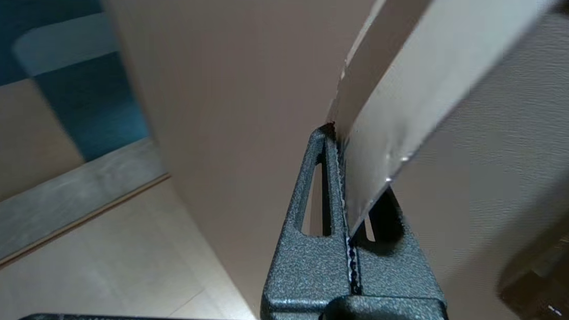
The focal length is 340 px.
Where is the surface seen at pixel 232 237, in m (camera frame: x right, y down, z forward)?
(-0.111, 0.168, 0.739)

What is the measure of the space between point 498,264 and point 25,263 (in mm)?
1253

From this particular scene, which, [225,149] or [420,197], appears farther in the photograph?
[225,149]

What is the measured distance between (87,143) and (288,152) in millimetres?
1278

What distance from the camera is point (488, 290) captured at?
189 mm

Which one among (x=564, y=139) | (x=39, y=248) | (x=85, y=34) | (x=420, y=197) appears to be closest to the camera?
(x=564, y=139)

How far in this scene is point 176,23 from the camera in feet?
1.473

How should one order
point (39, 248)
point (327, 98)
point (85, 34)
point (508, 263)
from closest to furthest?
point (508, 263)
point (327, 98)
point (39, 248)
point (85, 34)

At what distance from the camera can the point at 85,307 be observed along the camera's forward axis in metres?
0.968

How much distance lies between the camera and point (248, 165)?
45.1 cm

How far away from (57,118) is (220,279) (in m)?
1.004

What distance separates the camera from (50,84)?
158.0cm

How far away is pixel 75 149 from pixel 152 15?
1.022m

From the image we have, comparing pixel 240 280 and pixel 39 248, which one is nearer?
pixel 240 280

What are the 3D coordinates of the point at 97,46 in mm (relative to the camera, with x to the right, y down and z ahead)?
(-981, -596, 1802)

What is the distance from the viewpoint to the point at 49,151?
1.319 m

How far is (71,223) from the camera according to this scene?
1.114m

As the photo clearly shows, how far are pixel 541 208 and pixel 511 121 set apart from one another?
0.136 feet

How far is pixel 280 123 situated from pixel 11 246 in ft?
3.721

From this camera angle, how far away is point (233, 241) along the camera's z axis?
74.5 cm

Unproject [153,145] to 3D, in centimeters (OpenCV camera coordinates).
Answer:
(-51.1, -5.6, 134.5)

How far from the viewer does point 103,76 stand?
1.635 meters

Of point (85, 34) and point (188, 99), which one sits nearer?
point (188, 99)
